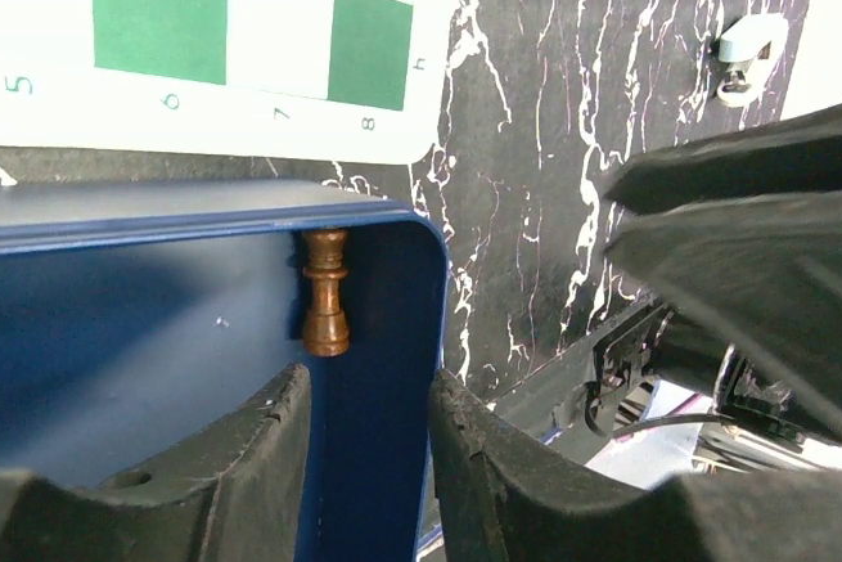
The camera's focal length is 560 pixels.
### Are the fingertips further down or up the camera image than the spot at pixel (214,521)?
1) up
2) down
1)

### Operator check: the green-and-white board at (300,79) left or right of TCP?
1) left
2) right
1)

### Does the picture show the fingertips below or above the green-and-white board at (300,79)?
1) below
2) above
1)

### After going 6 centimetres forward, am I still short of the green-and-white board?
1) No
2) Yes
2)

